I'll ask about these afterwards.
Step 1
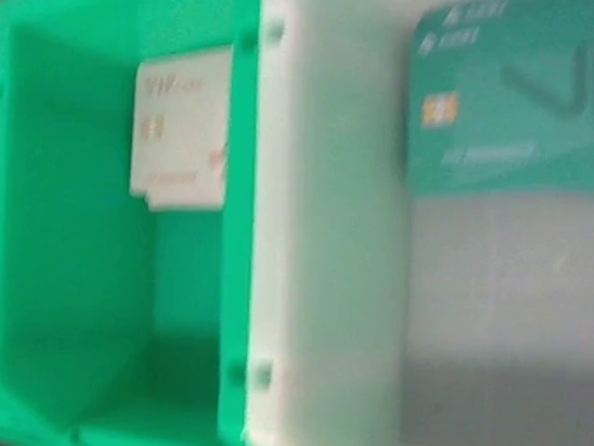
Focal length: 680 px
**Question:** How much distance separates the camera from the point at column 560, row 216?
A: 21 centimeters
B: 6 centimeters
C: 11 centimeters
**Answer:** A: 21 centimeters

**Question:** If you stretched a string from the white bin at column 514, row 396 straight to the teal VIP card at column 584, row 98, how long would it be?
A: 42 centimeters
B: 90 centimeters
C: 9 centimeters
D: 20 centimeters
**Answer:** C: 9 centimeters

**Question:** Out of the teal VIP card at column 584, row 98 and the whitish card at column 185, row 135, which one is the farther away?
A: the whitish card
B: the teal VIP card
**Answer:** A: the whitish card

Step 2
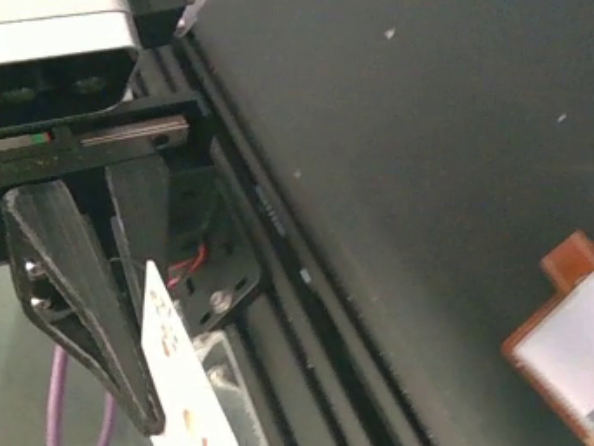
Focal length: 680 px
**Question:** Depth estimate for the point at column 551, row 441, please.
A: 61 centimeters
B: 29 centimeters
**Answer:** B: 29 centimeters

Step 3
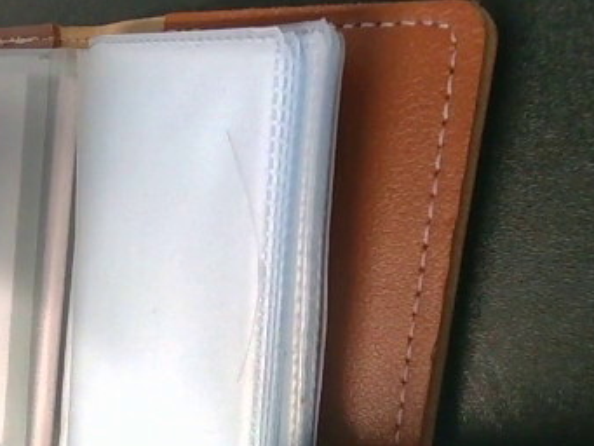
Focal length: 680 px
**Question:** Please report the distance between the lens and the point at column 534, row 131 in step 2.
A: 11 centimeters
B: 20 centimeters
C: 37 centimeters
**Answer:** C: 37 centimeters

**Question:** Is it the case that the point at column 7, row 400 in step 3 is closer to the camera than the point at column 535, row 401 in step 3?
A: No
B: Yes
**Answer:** A: No

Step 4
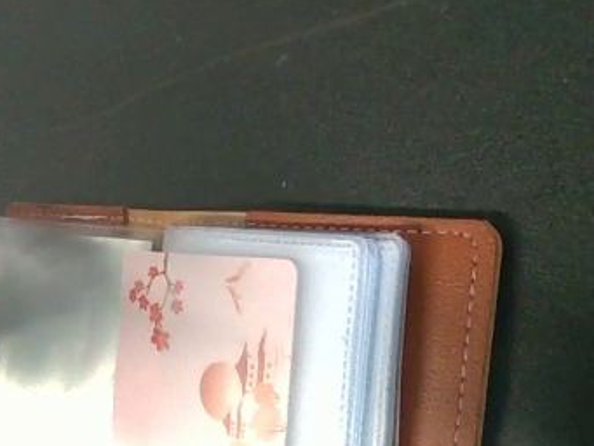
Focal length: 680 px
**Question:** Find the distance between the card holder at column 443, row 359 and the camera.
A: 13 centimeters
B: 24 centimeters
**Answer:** A: 13 centimeters

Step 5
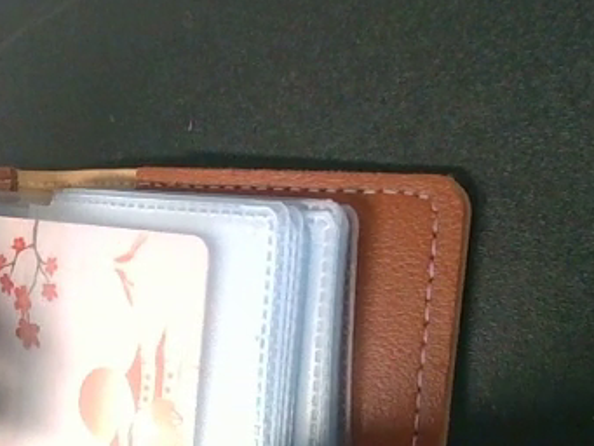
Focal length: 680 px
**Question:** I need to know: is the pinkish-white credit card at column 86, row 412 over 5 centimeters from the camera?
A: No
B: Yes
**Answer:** B: Yes

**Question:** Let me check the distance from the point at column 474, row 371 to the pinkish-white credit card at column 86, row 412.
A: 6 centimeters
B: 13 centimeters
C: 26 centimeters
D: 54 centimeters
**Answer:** A: 6 centimeters

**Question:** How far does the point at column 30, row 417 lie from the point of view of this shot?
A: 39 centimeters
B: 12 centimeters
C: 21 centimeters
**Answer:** B: 12 centimeters

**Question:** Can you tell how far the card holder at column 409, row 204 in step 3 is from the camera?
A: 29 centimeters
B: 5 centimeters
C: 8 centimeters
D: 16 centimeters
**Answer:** C: 8 centimeters

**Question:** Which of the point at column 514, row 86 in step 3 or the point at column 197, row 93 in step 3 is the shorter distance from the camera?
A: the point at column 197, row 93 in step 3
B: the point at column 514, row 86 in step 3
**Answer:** B: the point at column 514, row 86 in step 3

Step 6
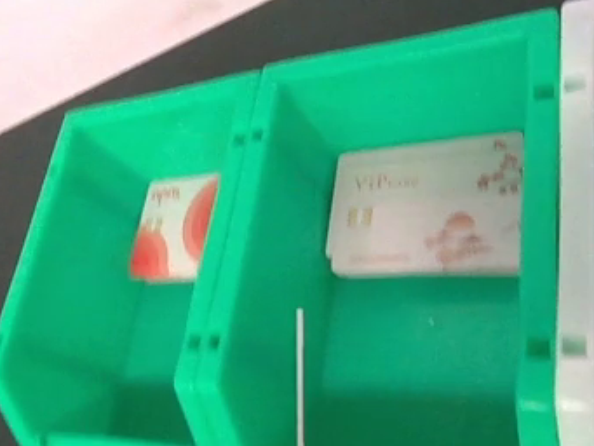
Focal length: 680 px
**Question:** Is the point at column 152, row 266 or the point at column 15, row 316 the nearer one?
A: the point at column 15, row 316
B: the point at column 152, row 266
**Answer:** A: the point at column 15, row 316

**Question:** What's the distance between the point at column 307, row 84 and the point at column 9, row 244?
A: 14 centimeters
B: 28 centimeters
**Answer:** B: 28 centimeters

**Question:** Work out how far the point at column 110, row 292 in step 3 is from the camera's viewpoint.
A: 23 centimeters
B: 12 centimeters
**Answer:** B: 12 centimeters

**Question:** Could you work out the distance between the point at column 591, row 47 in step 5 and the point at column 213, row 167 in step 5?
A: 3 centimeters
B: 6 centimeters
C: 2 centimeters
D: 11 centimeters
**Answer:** B: 6 centimeters

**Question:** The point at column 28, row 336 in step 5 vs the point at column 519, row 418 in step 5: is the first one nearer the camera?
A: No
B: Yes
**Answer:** A: No

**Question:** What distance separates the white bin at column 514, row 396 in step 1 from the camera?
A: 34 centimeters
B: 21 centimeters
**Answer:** B: 21 centimeters

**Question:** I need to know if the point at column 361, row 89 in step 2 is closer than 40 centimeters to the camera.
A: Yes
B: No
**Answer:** B: No

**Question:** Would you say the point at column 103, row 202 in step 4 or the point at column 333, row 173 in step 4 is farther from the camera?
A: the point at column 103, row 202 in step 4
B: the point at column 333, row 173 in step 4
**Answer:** A: the point at column 103, row 202 in step 4

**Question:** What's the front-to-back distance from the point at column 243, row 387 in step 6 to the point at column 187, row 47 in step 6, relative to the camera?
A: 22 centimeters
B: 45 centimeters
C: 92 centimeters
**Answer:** A: 22 centimeters

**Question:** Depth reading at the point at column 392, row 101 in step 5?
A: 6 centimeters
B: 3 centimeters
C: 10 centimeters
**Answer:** C: 10 centimeters

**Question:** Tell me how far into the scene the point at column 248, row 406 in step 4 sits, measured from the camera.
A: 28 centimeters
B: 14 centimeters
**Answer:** B: 14 centimeters

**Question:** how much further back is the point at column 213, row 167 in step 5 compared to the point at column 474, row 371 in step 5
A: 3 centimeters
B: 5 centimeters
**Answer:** A: 3 centimeters

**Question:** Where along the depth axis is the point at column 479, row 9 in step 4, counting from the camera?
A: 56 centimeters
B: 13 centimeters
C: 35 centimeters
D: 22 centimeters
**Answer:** B: 13 centimeters

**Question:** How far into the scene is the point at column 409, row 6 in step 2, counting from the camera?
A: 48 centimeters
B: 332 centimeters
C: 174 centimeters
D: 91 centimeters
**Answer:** A: 48 centimeters

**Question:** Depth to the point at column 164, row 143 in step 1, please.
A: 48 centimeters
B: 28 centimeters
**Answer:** B: 28 centimeters

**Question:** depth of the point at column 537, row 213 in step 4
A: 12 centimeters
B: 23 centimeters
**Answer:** A: 12 centimeters

